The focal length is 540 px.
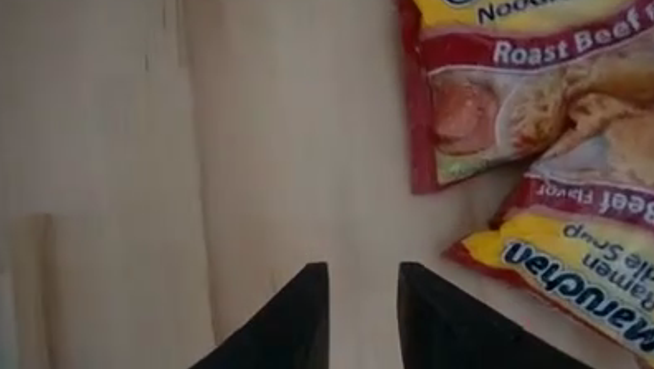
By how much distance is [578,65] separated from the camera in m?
0.24

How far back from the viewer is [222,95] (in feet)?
0.88

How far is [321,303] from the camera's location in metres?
0.09

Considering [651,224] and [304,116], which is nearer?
[651,224]

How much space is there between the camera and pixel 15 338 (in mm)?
246

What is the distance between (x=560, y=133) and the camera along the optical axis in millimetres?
256

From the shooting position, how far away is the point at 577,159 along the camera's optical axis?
0.776 feet

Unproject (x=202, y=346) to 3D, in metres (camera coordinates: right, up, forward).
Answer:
(-0.060, -0.078, 0.254)

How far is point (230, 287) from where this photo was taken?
25.9cm

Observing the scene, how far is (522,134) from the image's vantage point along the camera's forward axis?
25.4 centimetres

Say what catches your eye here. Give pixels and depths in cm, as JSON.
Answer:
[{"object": "Roast Beef packets", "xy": [567, 62], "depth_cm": 24.0}]

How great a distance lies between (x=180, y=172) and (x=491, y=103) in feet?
0.50

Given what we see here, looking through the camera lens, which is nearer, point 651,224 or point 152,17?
point 651,224

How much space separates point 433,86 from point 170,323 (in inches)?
6.69

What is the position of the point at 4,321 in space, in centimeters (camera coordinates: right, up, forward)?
(-15.1, -6.4, 24.6)

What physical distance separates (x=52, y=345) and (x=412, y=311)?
218 millimetres

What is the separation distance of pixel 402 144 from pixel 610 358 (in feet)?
0.51
